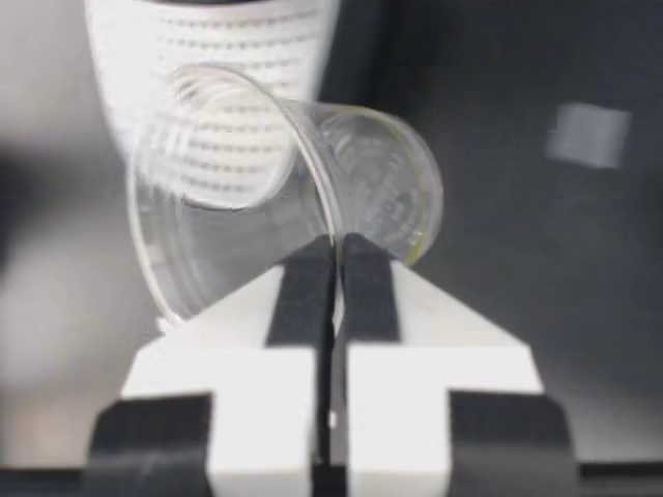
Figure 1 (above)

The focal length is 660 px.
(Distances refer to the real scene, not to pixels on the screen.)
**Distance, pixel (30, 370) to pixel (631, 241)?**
20.6 inches

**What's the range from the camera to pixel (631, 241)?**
8.3 inches

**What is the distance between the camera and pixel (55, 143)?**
19.0 inches

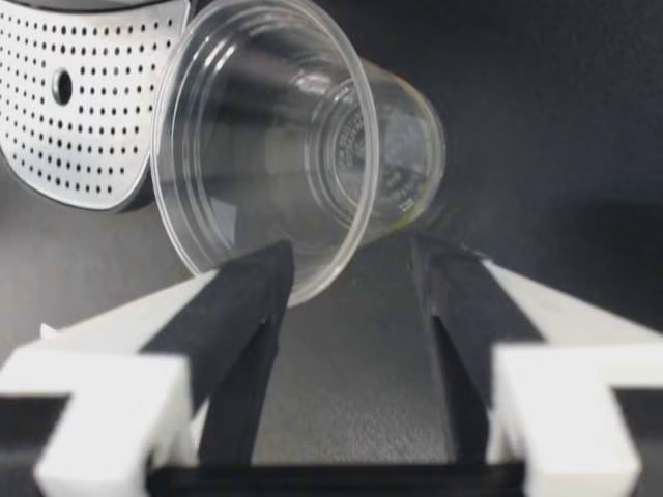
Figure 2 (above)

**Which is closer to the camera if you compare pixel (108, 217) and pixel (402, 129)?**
Pixel (402, 129)

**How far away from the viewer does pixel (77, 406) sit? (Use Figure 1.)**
20.4 inches

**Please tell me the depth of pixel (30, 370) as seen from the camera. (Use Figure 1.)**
22.8 inches

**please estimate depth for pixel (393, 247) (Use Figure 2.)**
9.6 inches

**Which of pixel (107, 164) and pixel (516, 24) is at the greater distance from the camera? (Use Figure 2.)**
Pixel (107, 164)

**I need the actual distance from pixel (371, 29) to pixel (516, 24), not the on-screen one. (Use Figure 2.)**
2.2 inches

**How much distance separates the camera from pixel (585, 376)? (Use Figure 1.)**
9.0 inches

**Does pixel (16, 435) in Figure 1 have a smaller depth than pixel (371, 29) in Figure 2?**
No

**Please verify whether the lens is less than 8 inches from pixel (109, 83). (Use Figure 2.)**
No

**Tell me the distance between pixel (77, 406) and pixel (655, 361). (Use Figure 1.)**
17.3 inches

